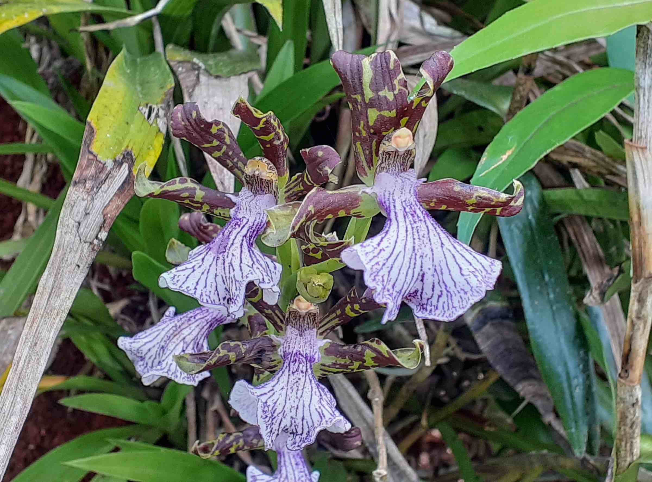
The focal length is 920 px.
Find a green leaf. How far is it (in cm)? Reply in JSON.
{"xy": [549, 311], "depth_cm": 43.7}
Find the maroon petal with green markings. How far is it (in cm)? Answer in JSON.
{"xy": [372, 102], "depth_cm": 30.6}
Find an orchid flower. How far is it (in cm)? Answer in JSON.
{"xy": [402, 198], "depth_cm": 30.9}
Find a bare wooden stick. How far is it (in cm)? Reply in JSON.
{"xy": [377, 424], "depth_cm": 41.1}
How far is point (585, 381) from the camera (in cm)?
42.8
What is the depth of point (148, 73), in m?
0.415
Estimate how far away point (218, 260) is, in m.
0.308
